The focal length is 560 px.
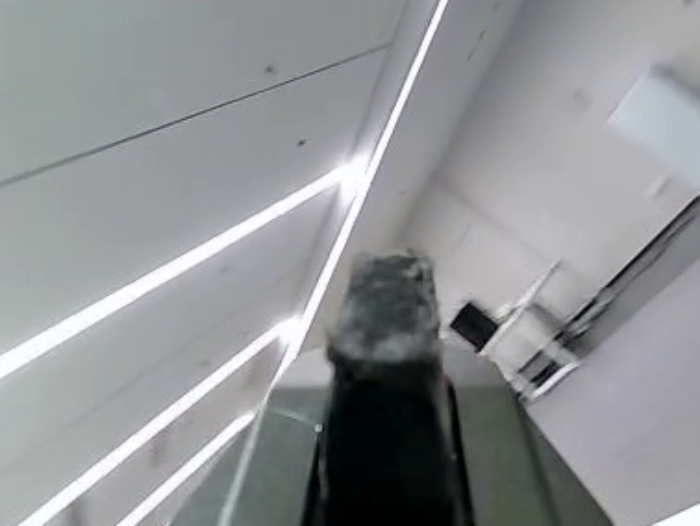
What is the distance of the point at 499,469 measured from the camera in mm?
62

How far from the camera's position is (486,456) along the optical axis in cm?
6.4

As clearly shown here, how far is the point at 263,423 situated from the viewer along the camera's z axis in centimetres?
7.1

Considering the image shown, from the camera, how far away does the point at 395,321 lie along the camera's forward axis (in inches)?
2.75

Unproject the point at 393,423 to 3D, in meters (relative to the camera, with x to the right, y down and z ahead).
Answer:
(0.005, 0.019, 0.065)

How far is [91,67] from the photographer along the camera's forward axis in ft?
7.24

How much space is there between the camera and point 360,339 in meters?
0.07

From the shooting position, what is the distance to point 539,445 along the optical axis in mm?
66

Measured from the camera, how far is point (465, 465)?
0.06 metres

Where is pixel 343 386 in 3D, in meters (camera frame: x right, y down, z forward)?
(-0.001, 0.014, 0.065)

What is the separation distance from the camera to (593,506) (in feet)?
0.19

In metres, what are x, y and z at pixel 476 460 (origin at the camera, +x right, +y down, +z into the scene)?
(0.015, 0.023, 0.064)
